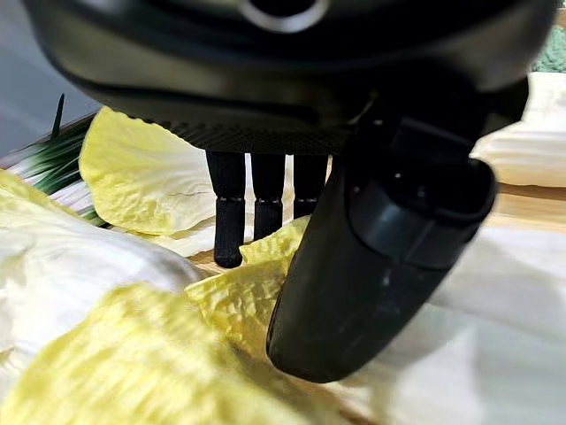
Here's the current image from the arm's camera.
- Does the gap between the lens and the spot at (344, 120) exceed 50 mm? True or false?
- True
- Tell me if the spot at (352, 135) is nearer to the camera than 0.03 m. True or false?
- False
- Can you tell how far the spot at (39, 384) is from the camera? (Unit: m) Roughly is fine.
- Depth: 0.06 m.
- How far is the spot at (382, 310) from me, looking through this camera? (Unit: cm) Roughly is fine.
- Around 6 cm.
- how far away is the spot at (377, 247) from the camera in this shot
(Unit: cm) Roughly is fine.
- 5 cm, roughly.
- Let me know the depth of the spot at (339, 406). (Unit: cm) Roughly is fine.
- Its depth is about 9 cm.
